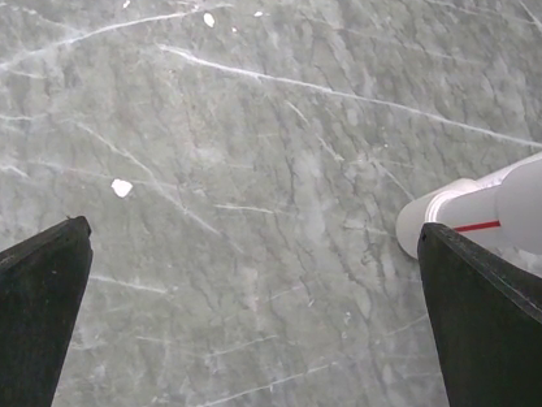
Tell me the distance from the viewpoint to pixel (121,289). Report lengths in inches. Approximately 11.3 in.
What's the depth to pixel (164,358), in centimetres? Depth: 28.8 cm.
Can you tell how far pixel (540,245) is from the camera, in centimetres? Its depth is about 19.0 cm.
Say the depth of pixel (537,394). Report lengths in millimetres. It's 83 mm away.
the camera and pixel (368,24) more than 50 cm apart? No.
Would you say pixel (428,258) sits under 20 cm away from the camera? Yes.
